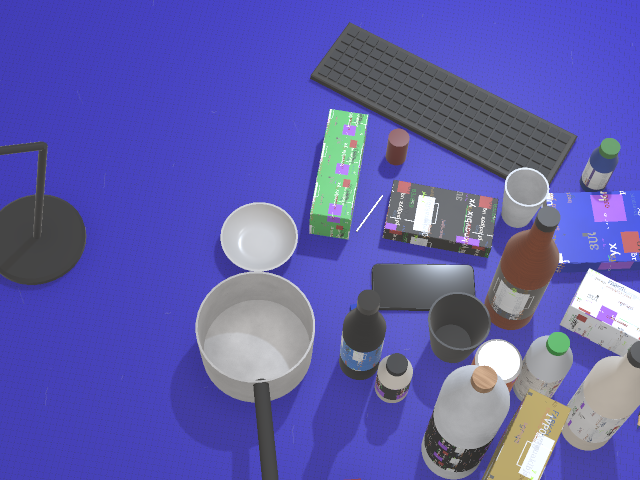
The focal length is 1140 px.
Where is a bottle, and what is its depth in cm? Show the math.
Position in the image: (465, 421)
Edges: (433, 409), (496, 433)
Apparent size = √((496 - 433)² + (433 - 409)²) = 67 px
True size ≈ 8.6 cm
Depth = focal length · true size / apparent size = 1140 · 8.6 / 67 = 146.3 cm
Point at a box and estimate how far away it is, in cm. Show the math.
Position in the image: (441, 218)
Edges: (388, 209), (493, 228)
Apparent size = √((493 - 388)² + (228 - 209)²) = 107 px
True size ≈ 16.5 cm
Depth = focal length · true size / apparent size = 1140 · 16.5 / 107 = 175.8 cm
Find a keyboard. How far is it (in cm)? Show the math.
Position in the image: (441, 106)
Edges: (329, 51), (559, 167)
Apparent size = √((559 - 329)² + (167 - 51)²) = 258 px
True size ≈ 43.1 cm
Depth = focal length · true size / apparent size = 1140 · 43.1 / 258 = 190.4 cm
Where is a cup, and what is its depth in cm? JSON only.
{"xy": [524, 192], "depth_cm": 180.1}
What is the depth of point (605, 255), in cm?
175.4
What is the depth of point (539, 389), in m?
1.616
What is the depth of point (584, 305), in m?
1.670
